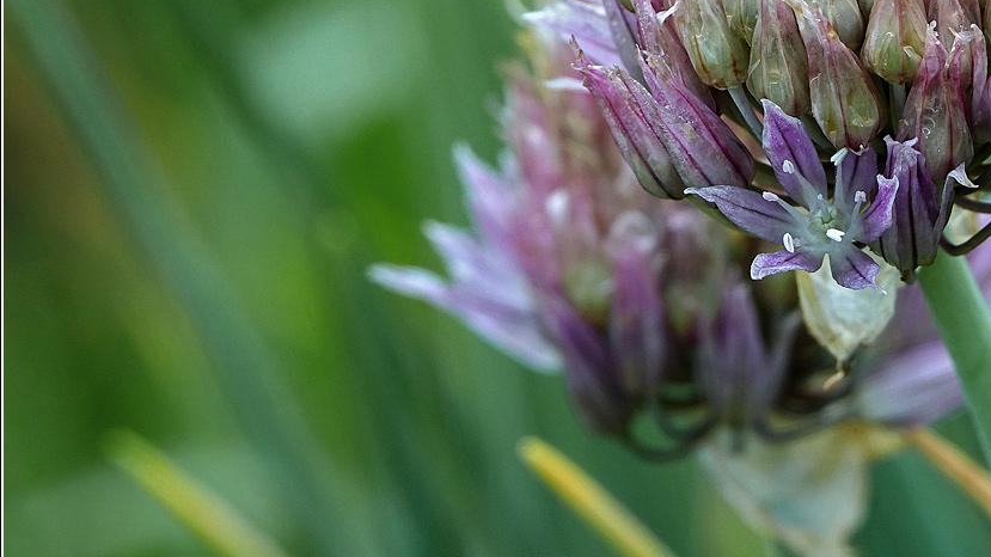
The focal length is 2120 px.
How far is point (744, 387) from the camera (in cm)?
11.9
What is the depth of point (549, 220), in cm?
12.4
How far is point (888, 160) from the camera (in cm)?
9.6
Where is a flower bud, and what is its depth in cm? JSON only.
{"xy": [837, 83], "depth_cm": 9.6}
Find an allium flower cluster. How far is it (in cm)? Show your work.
Location: (704, 311)
Edges: (460, 173), (935, 417)
Apparent size = sqrt((935 - 460)^2 + (417 - 173)^2) = 534 px
Physical size: about 3.1 cm
Distance from the camera = focal length * physical size / apparent size = 2120 * 3.1 / 534 = 12.3 cm
